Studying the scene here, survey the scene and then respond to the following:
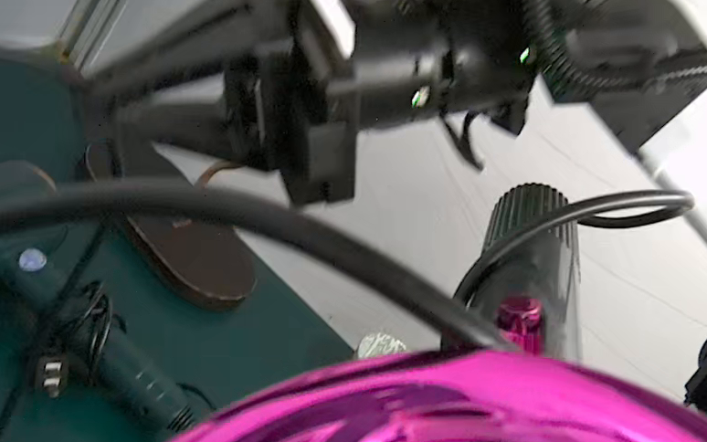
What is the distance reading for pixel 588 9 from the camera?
267mm

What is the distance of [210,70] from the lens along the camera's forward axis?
261 mm

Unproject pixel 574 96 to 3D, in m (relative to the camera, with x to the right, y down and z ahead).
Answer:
(0.102, -0.053, 0.272)

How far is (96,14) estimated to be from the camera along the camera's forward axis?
81.8 cm

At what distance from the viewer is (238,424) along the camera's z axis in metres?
0.070

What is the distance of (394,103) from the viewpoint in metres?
0.269

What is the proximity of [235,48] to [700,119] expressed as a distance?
0.211 m

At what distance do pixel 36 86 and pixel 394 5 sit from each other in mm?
584

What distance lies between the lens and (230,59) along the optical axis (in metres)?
0.257

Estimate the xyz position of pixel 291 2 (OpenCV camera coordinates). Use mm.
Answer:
(-22, -80, 257)

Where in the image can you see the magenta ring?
[442, 408]

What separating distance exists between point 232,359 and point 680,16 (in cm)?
50.1

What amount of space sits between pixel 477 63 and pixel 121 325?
0.368 metres

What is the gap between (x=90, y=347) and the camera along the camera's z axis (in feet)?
1.619

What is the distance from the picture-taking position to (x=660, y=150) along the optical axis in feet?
0.942
